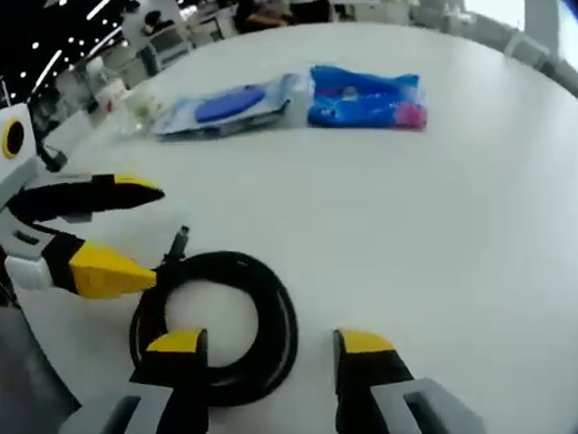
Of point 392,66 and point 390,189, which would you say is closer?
point 390,189

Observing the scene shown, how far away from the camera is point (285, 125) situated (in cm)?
24.3

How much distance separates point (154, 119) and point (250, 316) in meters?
0.34

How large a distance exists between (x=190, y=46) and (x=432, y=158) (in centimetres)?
301.4

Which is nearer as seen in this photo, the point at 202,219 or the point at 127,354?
the point at 127,354

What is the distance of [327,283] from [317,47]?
0.53 metres

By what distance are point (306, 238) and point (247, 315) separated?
0.205 feet

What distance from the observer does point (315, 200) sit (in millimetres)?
174

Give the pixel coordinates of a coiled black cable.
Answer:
(217,339)

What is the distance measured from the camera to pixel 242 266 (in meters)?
0.14

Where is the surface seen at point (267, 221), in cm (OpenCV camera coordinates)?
(-1.5, 0.3, 17.1)

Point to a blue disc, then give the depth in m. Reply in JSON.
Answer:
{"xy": [225, 107], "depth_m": 0.277}

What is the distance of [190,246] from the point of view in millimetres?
170

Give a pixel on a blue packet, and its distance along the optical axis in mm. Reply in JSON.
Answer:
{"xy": [366, 97], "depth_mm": 227}

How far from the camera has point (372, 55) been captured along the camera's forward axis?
0.37 metres

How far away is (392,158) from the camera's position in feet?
0.61

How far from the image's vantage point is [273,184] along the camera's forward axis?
19.2 cm

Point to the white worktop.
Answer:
(487, 211)

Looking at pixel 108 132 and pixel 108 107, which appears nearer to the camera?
pixel 108 107

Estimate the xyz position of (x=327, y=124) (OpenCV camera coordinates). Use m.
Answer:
(0.041, -0.095, 0.229)

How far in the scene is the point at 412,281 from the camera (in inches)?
4.92
